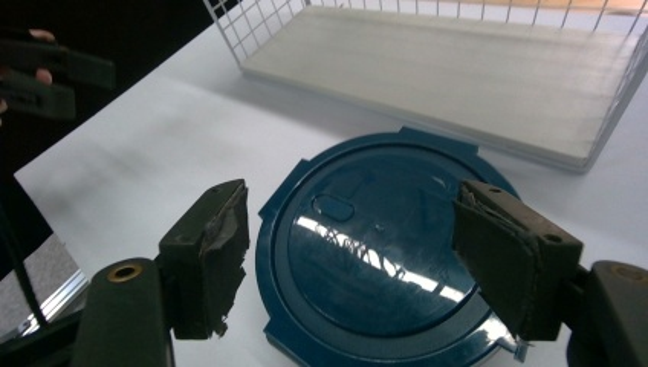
In this image, the depth of the surface at <219, 112> is roughly 412 mm.
Comparing the surface at <457, 101> and the surface at <422, 40>, the smaller distance from the camera belongs to the surface at <457, 101>.
From the viewpoint of this photo, the surface at <590, 45> is 296 mm away.
Of the surface at <323, 170> and the surface at <298, 263>, the one sitting further away is the surface at <323, 170>.
